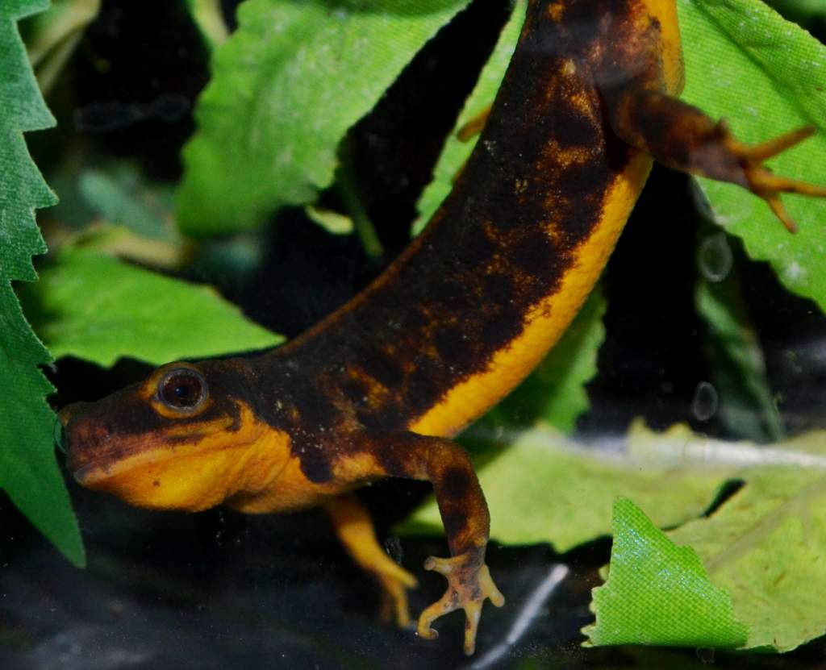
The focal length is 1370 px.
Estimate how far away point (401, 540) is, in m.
0.125
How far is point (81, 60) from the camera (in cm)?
15.9
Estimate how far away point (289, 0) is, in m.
0.128
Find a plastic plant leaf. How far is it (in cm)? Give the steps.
Location: (587, 486)
Endpoints: (402, 528), (741, 466)
Span in pixels = √((741 - 402)² + (528 - 466)²) = 345 px
Real span ≈ 3.3 cm
Distance = focal length × real span / span in pixels = 1370 × 3.3 / 345 = 13.1 cm
